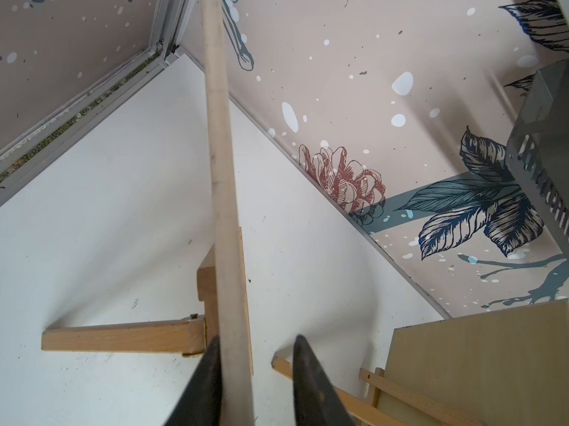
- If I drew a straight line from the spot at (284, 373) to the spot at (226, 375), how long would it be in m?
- About 0.384 metres, straight-line.
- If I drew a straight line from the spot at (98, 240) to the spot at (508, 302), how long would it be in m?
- About 0.931 metres, straight-line.
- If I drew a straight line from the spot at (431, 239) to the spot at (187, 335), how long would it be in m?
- About 0.633 metres, straight-line.
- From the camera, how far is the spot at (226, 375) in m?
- Estimated at 0.070 metres.
